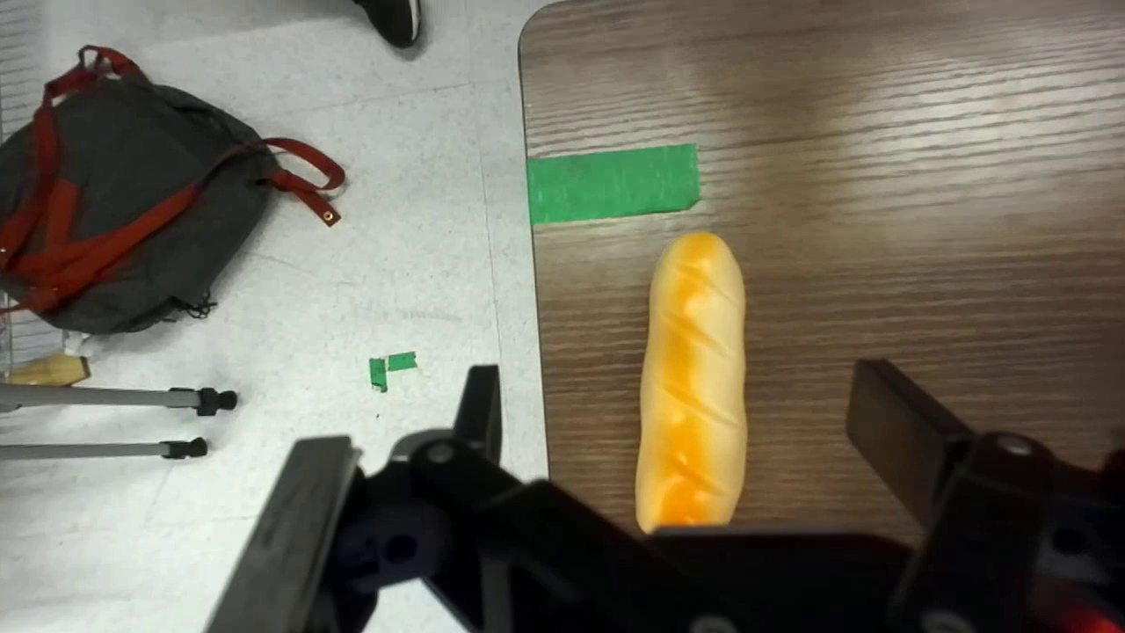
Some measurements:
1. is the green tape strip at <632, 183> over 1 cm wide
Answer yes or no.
Yes
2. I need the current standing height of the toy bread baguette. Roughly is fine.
~4 cm
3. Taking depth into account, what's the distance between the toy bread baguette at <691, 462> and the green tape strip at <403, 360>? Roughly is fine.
~83 cm
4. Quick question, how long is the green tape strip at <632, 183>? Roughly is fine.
~6 cm
